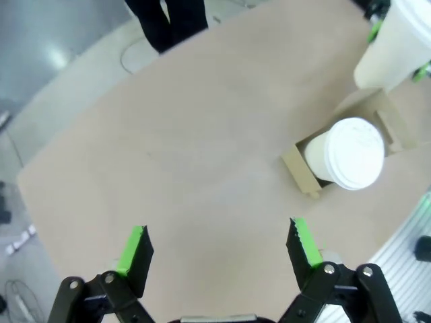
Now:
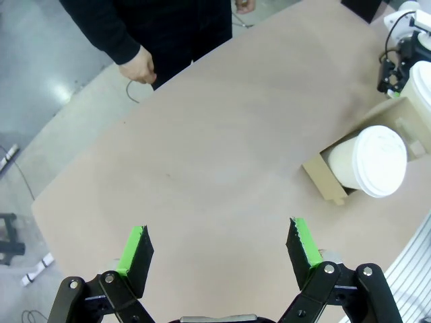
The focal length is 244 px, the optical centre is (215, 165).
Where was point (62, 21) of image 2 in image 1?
out of view
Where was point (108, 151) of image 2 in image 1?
[93, 127]
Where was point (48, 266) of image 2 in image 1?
[32, 235]
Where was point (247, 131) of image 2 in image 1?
[231, 116]
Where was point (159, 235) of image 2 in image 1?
[137, 213]
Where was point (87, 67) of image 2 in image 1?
[83, 36]
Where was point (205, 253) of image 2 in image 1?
[179, 234]
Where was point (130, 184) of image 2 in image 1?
[112, 161]
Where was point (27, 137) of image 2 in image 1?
[19, 104]
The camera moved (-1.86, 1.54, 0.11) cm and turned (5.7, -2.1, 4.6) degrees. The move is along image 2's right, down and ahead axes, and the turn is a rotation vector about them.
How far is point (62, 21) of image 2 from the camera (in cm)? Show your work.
Match in image 1: out of view, so can't triangulate
Depth by eye ≈ 196.7 cm
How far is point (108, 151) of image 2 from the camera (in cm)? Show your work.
Match in image 1: (93, 127)
Lens distortion: too large to triangulate
Depth by eye ≈ 47.8 cm
